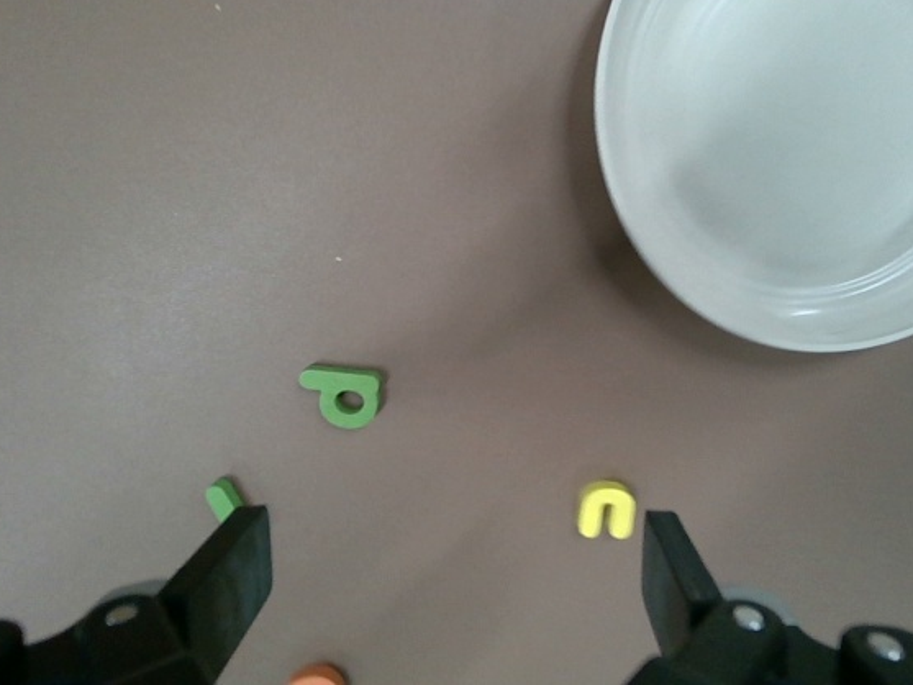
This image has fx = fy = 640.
In this picture, the beige plate seen at column 812, row 145 is left of the gripper or right? Use a full sentence. Answer: Measured against the claw, the beige plate seen at column 812, row 145 lies right.
Along the line the hand is pointing, how far ahead of the fingertips does the beige plate seen at column 812, row 145 lie, in metres? Use a full sentence. Answer: Along the tool axis, the beige plate seen at column 812, row 145 sits beyond the tool tip by 0.108 m.
To aim at the beige plate seen at column 812, row 145, must I shift up or down in what my camera sees? Use a full sentence. Answer: In the wrist camera image, pointing straight at the beige plate seen at column 812, row 145 requires the gripper to move up.
